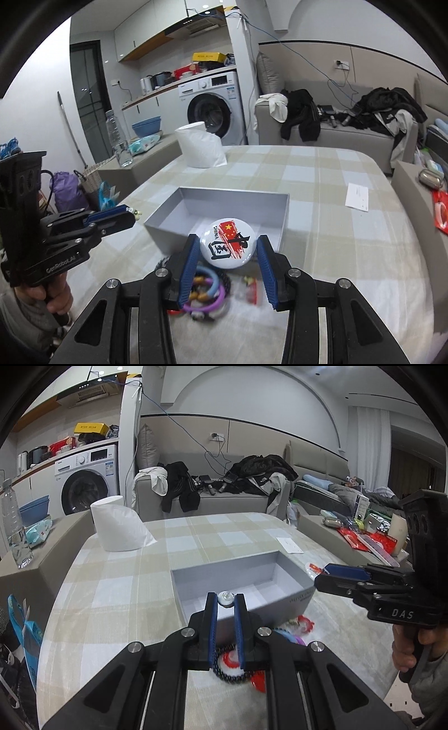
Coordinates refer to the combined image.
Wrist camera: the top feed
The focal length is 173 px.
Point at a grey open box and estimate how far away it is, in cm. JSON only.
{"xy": [168, 213], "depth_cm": 26.6}
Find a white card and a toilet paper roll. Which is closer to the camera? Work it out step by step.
White card: pixel (357, 197), depth: about 27.2 cm
Toilet paper roll: pixel (200, 147), depth: about 48.6 cm
Comparison: 27.2 < 48.6
Closer to the camera: white card
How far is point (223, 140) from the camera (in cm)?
153.1
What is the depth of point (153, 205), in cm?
37.8
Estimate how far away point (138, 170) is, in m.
0.530
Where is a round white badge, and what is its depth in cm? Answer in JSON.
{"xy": [228, 247], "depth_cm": 12.1}
